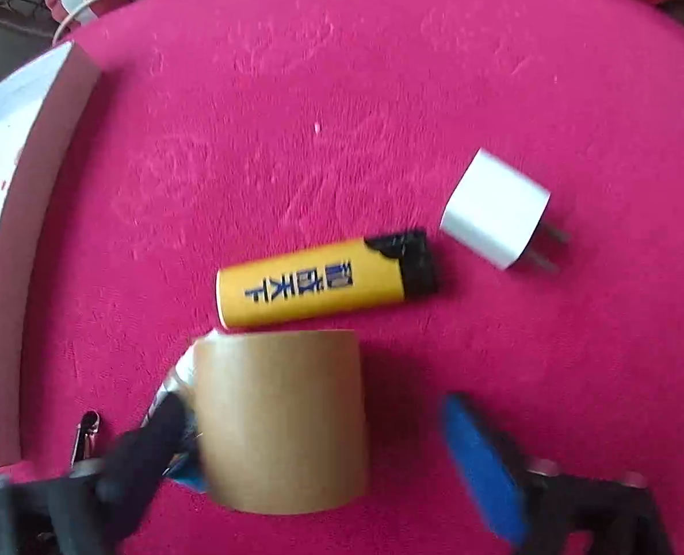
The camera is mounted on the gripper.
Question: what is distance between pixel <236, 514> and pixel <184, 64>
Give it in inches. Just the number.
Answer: 9.3

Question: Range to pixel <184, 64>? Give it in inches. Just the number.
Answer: 6.6

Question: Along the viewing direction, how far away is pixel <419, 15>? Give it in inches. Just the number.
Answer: 5.7

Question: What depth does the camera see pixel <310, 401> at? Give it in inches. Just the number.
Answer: 3.1

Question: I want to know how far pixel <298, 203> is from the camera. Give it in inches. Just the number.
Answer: 5.4

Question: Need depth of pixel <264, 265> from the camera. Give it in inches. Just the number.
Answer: 4.8

